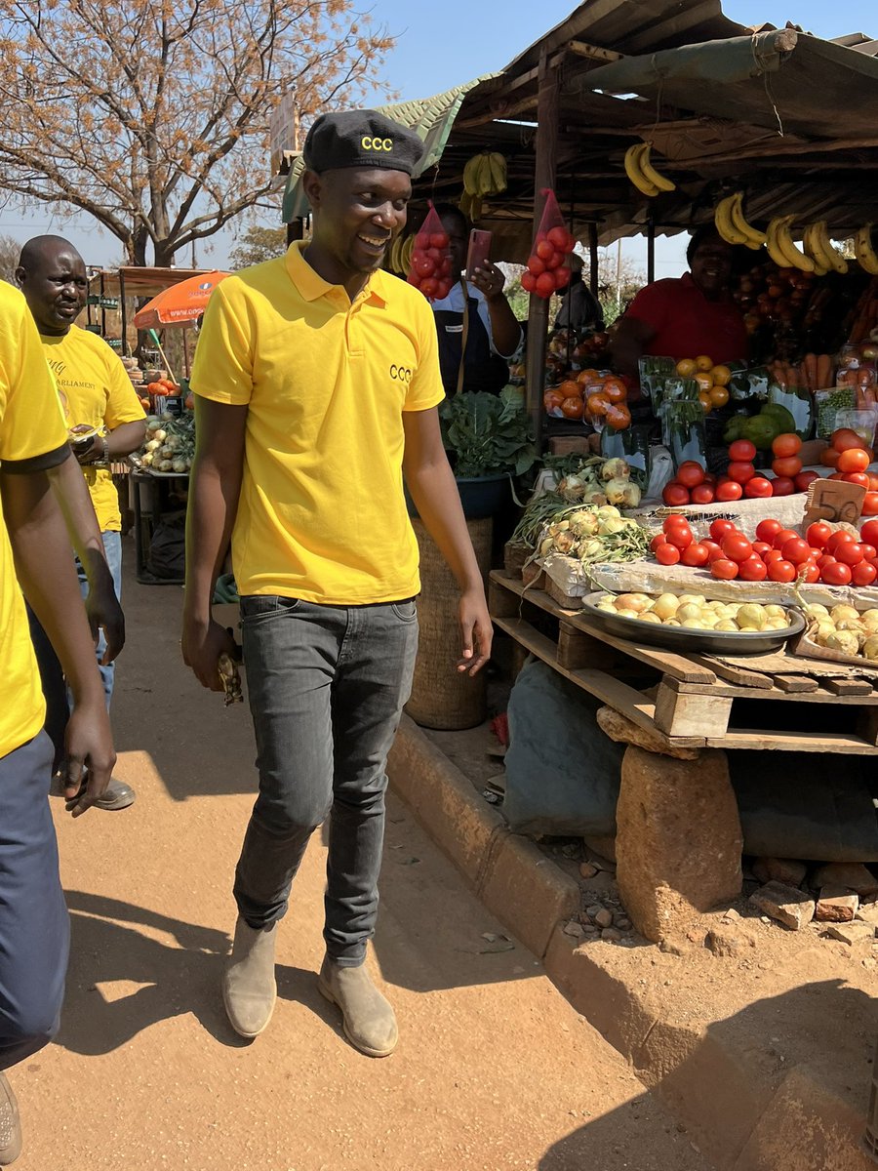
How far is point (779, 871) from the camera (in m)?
3.398
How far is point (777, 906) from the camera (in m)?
3.193
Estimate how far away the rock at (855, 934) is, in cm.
311.9
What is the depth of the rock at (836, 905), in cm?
319.3
